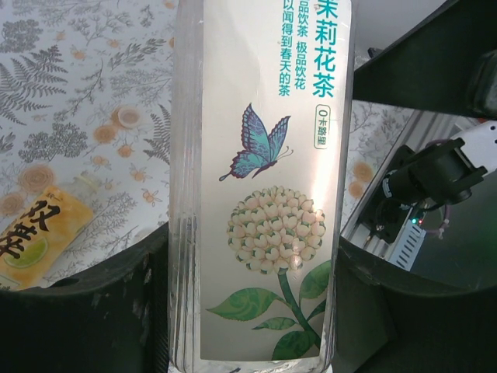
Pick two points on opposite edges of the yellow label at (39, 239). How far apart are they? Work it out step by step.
Actual span ≈ 5.8 cm
Opposite edges: (16, 219), (58, 255)
Apparent span = sqrt((58 - 16)^2 + (255 - 219)^2) = 55 px
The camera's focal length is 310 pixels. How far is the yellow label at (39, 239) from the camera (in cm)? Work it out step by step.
Depth = focal length * actual span / apparent span = 310 * 5.8 / 55 = 32.7 cm
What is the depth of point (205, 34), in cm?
8.3
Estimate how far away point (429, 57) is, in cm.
15.0
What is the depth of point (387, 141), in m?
0.588
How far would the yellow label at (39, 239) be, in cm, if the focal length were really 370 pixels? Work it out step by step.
Depth = focal length * actual span / apparent span = 370 * 5.8 / 55 = 39.0 cm
